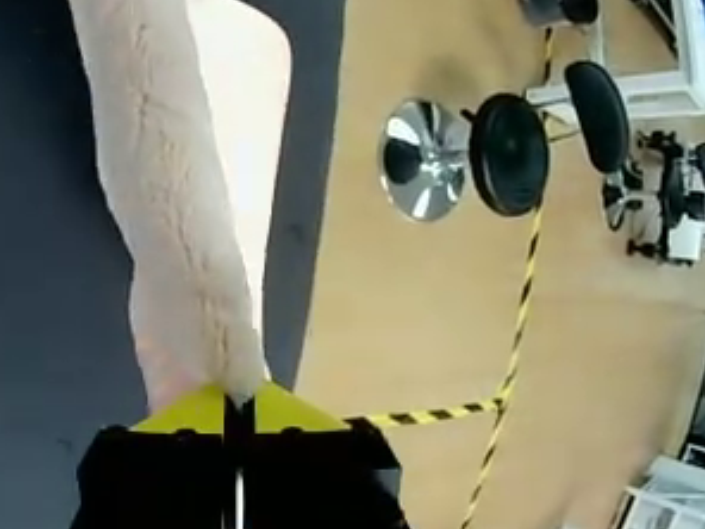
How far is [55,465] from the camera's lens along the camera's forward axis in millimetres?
345

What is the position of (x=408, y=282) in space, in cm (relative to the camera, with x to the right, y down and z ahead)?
(17.5, 5.6, 155.9)

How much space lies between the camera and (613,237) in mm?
2349

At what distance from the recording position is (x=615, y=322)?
8.127ft

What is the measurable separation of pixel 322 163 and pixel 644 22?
125.73 inches

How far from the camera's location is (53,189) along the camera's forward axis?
0.320 metres

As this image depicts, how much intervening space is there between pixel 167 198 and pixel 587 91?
127.9 centimetres

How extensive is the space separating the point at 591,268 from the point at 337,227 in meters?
1.479

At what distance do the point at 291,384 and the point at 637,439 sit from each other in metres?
3.544

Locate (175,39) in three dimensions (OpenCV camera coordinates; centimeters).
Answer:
(-5.1, -6.7, 13.1)

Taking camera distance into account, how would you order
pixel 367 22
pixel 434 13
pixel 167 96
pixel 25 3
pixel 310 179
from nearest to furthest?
pixel 167 96 < pixel 25 3 < pixel 310 179 < pixel 367 22 < pixel 434 13

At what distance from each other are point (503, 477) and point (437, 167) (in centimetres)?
141.3

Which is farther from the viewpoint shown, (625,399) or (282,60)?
(625,399)

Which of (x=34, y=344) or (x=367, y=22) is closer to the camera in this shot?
(x=34, y=344)

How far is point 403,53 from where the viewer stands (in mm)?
1461

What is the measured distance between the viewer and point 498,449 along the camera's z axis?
77.94 inches

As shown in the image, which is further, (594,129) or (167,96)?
(594,129)

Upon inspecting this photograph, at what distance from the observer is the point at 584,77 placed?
1.122m

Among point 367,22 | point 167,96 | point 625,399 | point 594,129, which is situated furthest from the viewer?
point 625,399

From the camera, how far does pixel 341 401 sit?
1.478 metres

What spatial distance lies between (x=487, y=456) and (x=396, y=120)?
4.542ft

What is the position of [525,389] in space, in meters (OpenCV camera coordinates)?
(0.749, 0.535, 2.013)

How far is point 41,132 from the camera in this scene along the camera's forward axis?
12.12 inches
